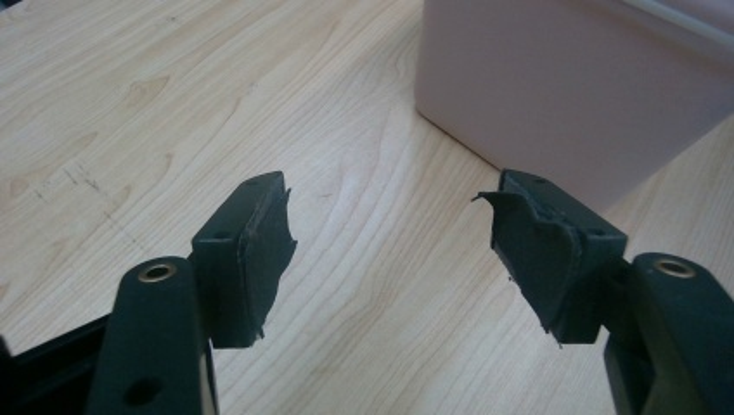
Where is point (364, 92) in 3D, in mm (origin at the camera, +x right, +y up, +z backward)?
(-2, 86, -280)

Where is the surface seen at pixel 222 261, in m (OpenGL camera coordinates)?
(-0.029, -0.011, -0.076)

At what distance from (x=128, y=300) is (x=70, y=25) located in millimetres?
377

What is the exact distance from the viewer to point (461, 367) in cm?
19.1

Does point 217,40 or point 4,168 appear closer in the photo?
point 4,168

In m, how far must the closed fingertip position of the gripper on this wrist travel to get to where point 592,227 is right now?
0.053

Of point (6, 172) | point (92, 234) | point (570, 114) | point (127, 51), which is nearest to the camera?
point (570, 114)

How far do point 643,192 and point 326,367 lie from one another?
222mm

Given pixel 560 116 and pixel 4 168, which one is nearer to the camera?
pixel 560 116

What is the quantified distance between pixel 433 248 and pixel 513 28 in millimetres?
120

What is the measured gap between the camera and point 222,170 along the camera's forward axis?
248 mm

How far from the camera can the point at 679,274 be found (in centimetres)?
6.9

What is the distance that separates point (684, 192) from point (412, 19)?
0.779 feet

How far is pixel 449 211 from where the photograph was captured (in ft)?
0.763

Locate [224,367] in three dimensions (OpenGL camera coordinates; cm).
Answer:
(-7.3, -8.2, -19.2)

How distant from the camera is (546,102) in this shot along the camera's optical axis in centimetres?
18.3

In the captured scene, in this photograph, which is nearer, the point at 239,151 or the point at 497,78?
the point at 497,78

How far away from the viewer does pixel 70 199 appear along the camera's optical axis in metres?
0.239

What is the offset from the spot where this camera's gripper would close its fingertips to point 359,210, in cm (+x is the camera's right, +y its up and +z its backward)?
(-1.0, -0.6, -12.6)

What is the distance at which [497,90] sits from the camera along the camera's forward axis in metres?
0.197

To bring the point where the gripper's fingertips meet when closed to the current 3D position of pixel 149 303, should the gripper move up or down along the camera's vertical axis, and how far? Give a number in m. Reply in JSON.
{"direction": "down", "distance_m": 0.021}

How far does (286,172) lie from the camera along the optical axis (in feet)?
0.811

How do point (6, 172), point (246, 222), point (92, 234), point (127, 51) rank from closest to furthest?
point (246, 222), point (92, 234), point (6, 172), point (127, 51)

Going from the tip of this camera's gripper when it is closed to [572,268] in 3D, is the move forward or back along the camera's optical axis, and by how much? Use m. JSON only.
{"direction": "back", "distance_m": 0.031}

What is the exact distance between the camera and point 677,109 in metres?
0.145

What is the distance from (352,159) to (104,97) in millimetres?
197

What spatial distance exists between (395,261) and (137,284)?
0.161 m
